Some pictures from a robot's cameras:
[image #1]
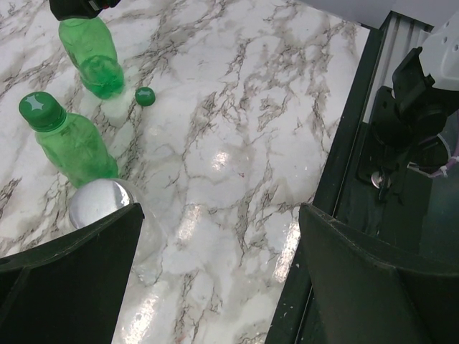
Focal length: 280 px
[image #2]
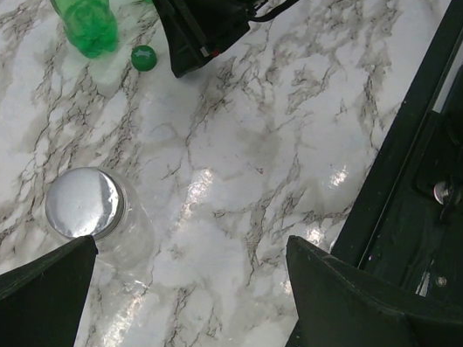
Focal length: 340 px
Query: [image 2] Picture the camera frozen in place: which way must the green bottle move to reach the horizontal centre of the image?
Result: Right.
